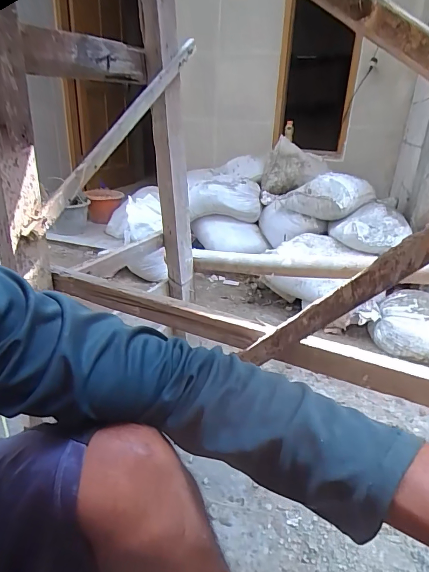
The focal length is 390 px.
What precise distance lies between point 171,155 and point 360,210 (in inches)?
40.44

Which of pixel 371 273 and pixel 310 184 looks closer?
pixel 371 273

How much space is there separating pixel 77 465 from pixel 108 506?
0.122ft

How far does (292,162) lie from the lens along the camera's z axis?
2034 millimetres

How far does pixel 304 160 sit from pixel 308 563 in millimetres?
1758

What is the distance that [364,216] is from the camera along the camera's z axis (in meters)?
1.62

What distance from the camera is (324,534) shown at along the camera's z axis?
2.677 feet

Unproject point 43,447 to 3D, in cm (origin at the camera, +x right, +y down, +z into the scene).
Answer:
(-14.0, 13.2, 31.6)

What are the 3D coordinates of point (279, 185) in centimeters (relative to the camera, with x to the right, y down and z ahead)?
(34.2, -52.9, 203.5)

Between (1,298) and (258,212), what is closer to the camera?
(1,298)

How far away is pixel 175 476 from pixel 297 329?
24.5 cm

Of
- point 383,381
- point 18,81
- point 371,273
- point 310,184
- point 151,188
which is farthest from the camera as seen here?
point 151,188

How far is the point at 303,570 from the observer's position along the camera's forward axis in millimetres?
756

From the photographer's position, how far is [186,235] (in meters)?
1.04

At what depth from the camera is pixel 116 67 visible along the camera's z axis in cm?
79.8

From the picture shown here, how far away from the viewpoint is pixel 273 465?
0.891 ft

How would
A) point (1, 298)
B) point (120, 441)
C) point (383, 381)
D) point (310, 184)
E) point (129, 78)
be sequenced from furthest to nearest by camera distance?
1. point (310, 184)
2. point (129, 78)
3. point (383, 381)
4. point (120, 441)
5. point (1, 298)

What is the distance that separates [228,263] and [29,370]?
0.80 meters

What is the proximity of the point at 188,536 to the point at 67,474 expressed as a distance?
103mm

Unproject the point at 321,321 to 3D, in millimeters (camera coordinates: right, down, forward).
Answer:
(128, 43, 462)

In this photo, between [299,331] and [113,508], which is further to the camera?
[299,331]

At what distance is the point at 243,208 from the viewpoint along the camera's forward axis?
2004 millimetres

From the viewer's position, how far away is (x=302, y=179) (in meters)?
2.00
